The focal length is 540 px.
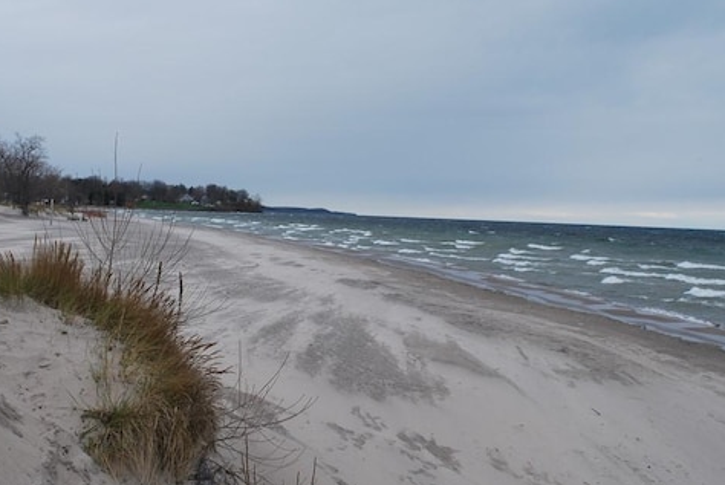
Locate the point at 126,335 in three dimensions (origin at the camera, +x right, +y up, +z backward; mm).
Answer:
(-1967, -777, -4386)

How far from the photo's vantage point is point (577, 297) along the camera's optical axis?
17016 mm

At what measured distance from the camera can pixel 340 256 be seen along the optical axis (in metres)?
24.9

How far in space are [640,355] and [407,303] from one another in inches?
182

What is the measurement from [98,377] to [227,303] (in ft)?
21.1

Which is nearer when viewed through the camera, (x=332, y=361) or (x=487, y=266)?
(x=332, y=361)

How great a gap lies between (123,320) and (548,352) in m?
6.83

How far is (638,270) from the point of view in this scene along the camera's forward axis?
27.6 metres

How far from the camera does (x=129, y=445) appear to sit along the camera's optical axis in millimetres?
3032

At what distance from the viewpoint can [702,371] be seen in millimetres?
9124

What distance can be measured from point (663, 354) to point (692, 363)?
50 centimetres

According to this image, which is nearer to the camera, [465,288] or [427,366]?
[427,366]

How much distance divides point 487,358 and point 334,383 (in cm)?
283

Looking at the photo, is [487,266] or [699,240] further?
[699,240]

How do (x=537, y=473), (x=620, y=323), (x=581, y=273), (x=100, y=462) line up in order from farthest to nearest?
1. (x=581, y=273)
2. (x=620, y=323)
3. (x=537, y=473)
4. (x=100, y=462)

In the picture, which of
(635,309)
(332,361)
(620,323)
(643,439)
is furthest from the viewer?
(635,309)

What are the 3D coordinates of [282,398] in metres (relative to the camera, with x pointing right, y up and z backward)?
(-0.83, -1.59, -5.53)

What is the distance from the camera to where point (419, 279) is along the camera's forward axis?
18.0 m

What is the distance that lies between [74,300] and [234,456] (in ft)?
7.56

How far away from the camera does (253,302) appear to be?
34.3ft

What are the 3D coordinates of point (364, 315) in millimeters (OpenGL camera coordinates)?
(25, -1398, -10397)

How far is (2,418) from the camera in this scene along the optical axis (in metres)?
2.88

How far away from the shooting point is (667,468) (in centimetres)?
534
